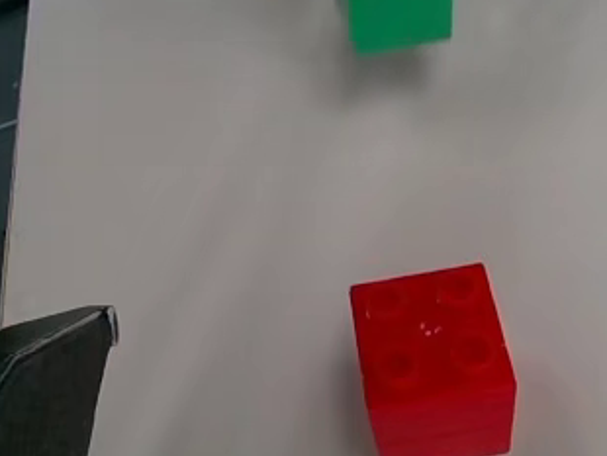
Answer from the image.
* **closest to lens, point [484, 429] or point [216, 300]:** Point [484, 429].
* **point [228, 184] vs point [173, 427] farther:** Point [228, 184].
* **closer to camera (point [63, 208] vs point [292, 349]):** Point [292, 349].
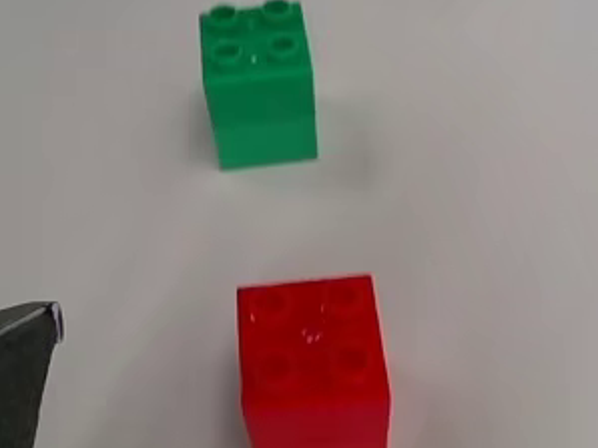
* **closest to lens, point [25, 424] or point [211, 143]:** Point [25, 424].
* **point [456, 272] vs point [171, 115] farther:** Point [171, 115].
